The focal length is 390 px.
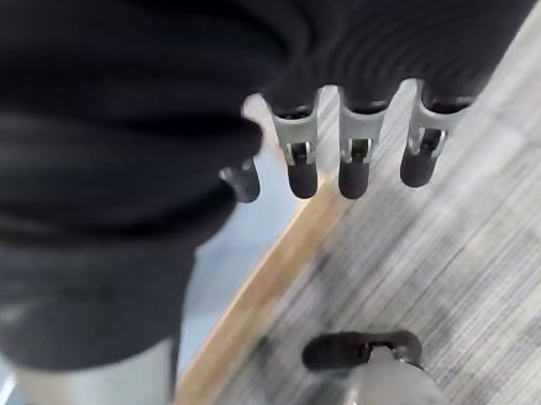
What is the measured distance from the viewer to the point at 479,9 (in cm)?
7.7

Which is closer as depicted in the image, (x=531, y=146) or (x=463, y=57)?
(x=463, y=57)

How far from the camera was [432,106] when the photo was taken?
0.409 feet

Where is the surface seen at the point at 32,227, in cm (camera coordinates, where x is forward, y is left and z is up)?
(5.2, 3.0, -0.3)

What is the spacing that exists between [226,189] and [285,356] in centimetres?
57.9

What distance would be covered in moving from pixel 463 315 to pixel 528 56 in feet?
1.23

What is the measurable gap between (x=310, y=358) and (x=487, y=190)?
359 mm

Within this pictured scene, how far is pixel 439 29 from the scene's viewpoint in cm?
8.2

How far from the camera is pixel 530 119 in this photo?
21.15 inches

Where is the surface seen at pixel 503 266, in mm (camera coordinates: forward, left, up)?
(528, -330, -89)

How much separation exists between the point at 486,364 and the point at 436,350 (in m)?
0.07

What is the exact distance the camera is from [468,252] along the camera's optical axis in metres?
0.54

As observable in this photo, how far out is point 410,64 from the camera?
9.5 centimetres

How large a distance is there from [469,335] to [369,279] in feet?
0.53

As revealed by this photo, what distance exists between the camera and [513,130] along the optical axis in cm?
54.2

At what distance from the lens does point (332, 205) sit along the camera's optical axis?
579 millimetres

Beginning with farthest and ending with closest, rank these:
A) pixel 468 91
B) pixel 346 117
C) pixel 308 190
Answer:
pixel 308 190, pixel 346 117, pixel 468 91

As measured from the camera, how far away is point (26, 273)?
0.171 feet

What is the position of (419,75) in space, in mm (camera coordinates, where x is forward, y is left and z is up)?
(101, -38, 32)

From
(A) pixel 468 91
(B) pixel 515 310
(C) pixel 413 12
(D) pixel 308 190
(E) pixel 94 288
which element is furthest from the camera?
(B) pixel 515 310

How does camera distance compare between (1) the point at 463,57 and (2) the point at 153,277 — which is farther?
(1) the point at 463,57

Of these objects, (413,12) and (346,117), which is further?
(346,117)

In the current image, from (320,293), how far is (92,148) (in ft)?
1.87
